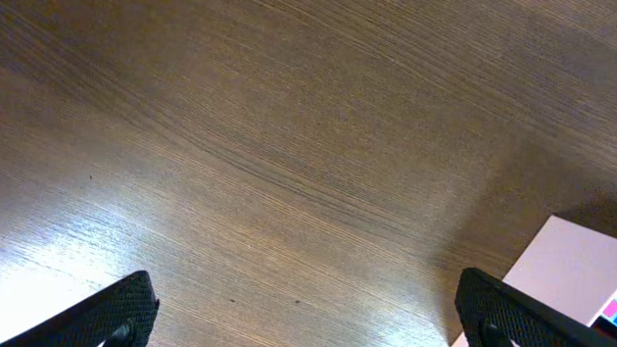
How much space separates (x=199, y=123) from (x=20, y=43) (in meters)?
0.206

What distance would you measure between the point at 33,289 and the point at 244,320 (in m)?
0.251

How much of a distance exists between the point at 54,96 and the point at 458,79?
427 millimetres

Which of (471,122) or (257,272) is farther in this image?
(257,272)

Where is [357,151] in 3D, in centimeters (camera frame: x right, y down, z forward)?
(5.2, -2.3, 33.5)

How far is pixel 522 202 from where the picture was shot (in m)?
0.334

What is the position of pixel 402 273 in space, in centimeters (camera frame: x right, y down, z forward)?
(10.4, 11.1, 35.0)

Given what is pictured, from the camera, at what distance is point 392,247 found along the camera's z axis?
1.137ft

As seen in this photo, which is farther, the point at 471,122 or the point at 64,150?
the point at 64,150

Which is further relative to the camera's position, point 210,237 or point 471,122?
point 210,237

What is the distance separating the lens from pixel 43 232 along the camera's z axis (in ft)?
1.184

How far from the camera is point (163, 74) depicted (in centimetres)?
33.3

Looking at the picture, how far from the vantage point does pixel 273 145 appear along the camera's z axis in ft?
1.108

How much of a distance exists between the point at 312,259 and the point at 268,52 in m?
0.225

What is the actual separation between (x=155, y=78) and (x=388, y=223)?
291 mm

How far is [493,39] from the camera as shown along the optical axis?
315 millimetres

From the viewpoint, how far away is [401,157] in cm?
33.3

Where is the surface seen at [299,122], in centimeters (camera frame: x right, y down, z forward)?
(-1.0, -5.4, 33.3)

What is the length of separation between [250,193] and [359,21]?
0.691ft

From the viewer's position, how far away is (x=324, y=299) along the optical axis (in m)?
0.358

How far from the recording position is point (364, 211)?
342 mm
